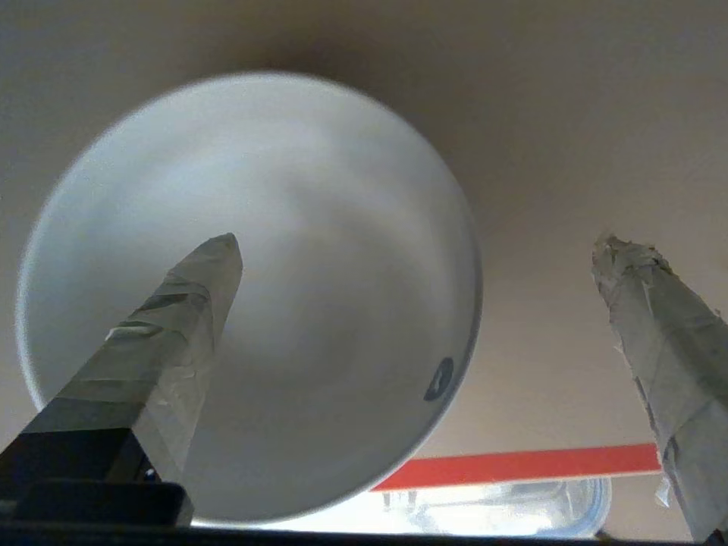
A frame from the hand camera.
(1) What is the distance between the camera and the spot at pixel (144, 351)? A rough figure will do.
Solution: Roughly 3 in
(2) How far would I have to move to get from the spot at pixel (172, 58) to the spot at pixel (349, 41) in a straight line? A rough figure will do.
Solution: Roughly 3 in
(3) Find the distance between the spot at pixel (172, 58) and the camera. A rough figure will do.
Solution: Roughly 8 in
